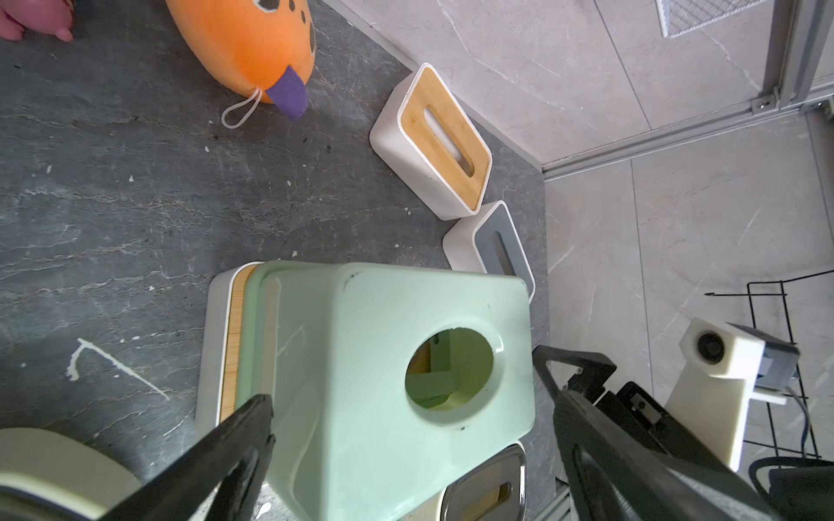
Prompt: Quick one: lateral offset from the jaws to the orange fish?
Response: 4.8 inches left, approximately.

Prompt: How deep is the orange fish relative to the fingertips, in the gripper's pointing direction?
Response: Approximately 7.6 inches.

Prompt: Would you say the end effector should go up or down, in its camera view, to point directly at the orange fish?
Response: Up, in its own frame.

